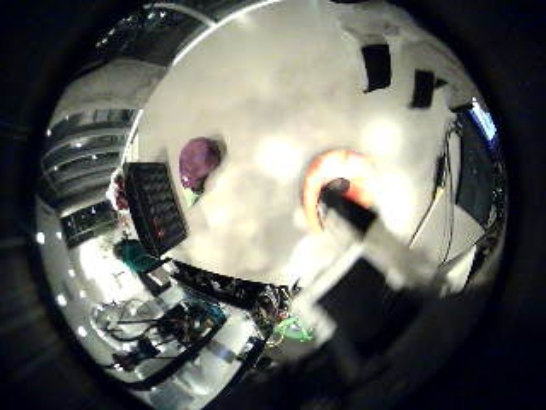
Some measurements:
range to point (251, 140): 25 centimeters.
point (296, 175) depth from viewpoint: 24 centimeters.
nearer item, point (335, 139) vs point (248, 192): Point (335, 139).
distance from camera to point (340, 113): 18 centimeters.
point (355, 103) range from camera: 16 centimeters.
